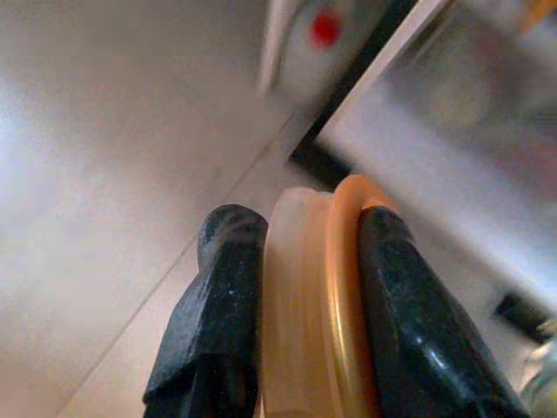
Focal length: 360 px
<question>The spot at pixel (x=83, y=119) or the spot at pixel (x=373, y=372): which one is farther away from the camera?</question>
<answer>The spot at pixel (x=83, y=119), by depth.</answer>
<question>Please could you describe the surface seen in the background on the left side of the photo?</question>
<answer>It is a plain, pale greyish-beige surface with a thin line running across it, like a tiled floor.</answer>
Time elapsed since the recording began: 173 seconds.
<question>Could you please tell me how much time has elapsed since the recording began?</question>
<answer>173 seconds have elapsed since the recording began.</answer>
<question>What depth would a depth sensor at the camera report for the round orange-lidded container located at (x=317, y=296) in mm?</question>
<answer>Roughly 72 millimetres from the viewpoint.</answer>
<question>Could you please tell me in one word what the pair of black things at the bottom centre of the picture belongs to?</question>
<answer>Gripper</answer>
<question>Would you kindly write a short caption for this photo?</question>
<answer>A robot's black gripper holds an orange-rimmed plastic item above a blurry floor.</answer>
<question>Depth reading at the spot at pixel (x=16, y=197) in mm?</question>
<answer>The depth is 630 millimetres.</answer>
